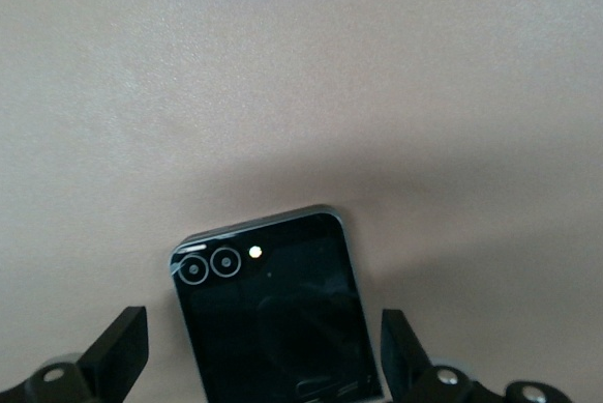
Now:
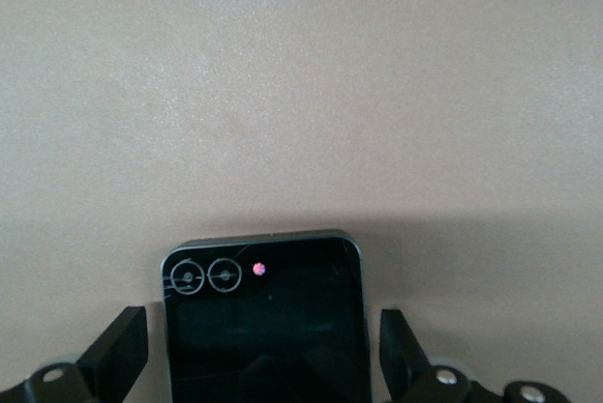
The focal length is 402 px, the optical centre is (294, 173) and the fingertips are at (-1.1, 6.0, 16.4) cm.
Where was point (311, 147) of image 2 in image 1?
[250, 129]
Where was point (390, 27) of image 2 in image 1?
[292, 0]
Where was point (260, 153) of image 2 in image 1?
[204, 147]
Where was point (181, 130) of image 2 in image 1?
[128, 144]
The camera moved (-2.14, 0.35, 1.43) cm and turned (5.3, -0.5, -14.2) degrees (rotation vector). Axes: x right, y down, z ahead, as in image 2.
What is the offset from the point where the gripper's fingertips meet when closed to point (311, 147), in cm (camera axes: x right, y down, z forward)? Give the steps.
Match in image 1: (250, 129)
Lens distortion: small
Corrected for the turn = (250, 129) rotated by (-5.3, 0.5, 14.2) degrees = (261, 157)
Parallax in x = 261 - 311 = -50 px
Pixels from centre = 261 - 294 = -33 px
Depth = (focal length * move right - pixels from centre * move ahead) / parallax = (402 * (-2.14) - (-33) * 1.43) / (-50) = (-860.28 - (-47.19)) / (-50) = -813.09 / (-50) = 16.3 cm
Right of the camera = (x - centre x) * depth / focal length = (311 - 294) * 16.3 / 402 = 0.7 cm
Down from the camera = (y - centre y) * depth / focal length = (147 - 173) * 16.3 / 402 = -1.1 cm
From the fingertips = (right, down, depth) - fingertips = (0.7, -1.1, 16.3) - (-1.1, 6.0, 16.4) = (1.8, -7.1, -0.1) cm
Is that point where the fingertips would close? no
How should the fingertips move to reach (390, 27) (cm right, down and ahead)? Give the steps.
Match in image 1: (292, 0)
Lens distortion: small
Corrected for the turn = (292, 0) rotated by (-5.3, 0.5, 14.2) degrees = (332, 47)
Parallax in x = 332 - 390 = -58 px
Pixels from centre = 332 - 294 = 38 px
Depth = (focal length * move right - pixels from centre * move ahead) / parallax = (402 * (-2.14) - 38 * 1.43) / (-58) = (-860.28 - 54.34) / (-58) = -914.62 / (-58) = 15.8 cm
Right of the camera = (x - centre x) * depth / focal length = (390 - 294) * 15.8 / 402 = 3.8 cm
Down from the camera = (y - centre y) * depth / focal length = (27 - 173) * 15.8 / 402 = -5.7 cm
From the fingertips = (right, down, depth) - fingertips = (3.8, -5.7, 15.8) - (-1.1, 6.0, 16.4) = (4.9, -11.7, -0.6) cm
Is that point where the fingertips would close? no
